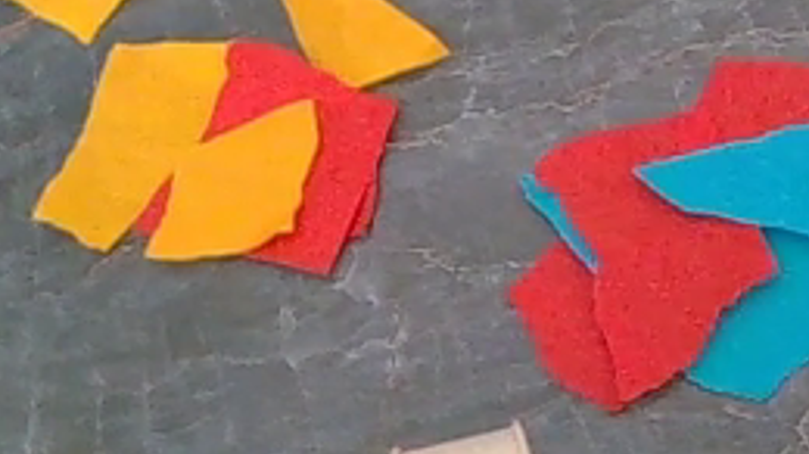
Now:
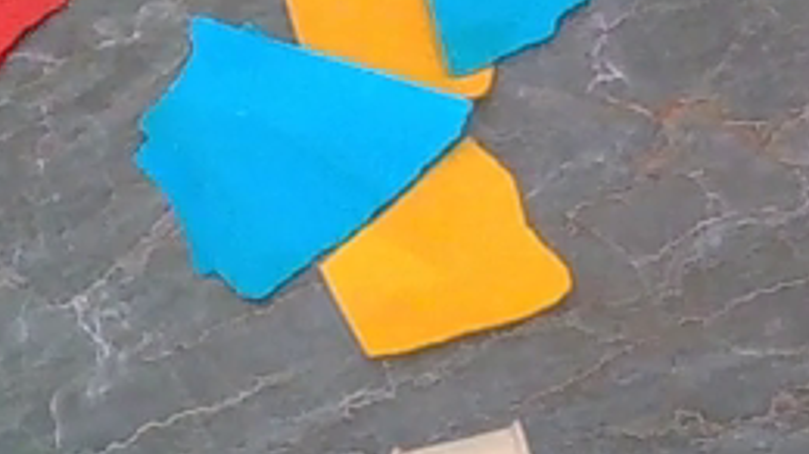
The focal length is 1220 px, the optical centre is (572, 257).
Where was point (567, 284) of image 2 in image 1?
out of view
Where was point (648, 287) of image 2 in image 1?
out of view
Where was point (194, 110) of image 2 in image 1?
out of view
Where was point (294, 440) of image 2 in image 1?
out of view
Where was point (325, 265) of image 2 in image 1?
out of view
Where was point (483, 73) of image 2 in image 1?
out of view
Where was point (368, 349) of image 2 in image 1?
out of view
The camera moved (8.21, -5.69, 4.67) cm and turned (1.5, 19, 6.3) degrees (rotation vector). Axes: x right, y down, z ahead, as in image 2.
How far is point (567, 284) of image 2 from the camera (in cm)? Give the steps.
Same point in image 1: out of view, so can't triangulate
Depth by eye ~ 29.1 cm
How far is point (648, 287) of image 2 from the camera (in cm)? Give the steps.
Same point in image 1: out of view, so can't triangulate
Depth by eye ~ 29.4 cm
